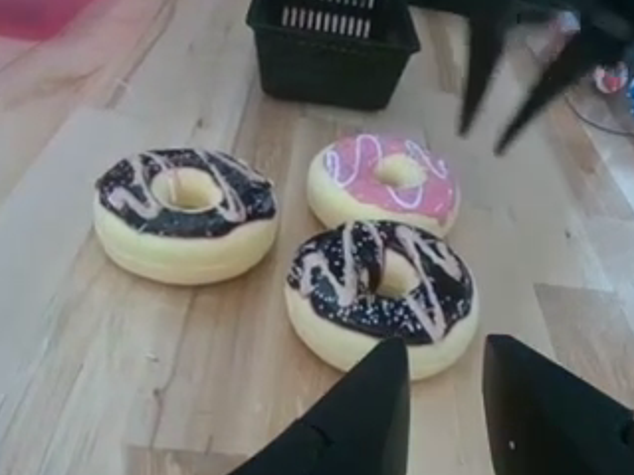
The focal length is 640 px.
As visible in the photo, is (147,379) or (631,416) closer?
(631,416)

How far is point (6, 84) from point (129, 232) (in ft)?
0.67

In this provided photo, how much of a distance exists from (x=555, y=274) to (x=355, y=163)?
0.12 m

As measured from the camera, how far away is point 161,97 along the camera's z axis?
43.4 cm

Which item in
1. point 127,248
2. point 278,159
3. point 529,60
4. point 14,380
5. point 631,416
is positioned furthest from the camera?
point 529,60

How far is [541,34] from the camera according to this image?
0.64 metres

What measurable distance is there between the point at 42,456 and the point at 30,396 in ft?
0.09

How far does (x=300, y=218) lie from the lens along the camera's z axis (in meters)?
0.35

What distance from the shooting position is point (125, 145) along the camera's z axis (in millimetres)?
383

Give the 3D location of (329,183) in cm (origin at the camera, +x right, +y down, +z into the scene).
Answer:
(0.7, -2.7, 32.5)

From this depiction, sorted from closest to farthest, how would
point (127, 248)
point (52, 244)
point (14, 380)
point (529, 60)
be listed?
point (14, 380) → point (127, 248) → point (52, 244) → point (529, 60)

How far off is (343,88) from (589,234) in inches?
7.48

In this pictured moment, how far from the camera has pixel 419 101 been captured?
485 millimetres

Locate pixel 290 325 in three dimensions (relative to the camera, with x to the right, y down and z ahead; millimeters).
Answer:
(-11, 38, 281)

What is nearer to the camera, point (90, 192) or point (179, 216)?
point (179, 216)

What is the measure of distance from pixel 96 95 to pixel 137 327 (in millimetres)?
211

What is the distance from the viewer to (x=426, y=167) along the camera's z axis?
13.58 inches

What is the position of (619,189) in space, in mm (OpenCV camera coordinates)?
(207, -34, 419)

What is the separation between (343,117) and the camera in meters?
0.45

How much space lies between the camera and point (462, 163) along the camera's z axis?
1.374 feet

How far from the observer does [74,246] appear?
0.31 meters

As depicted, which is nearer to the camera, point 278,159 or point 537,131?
point 278,159

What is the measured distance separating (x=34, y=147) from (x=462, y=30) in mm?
437
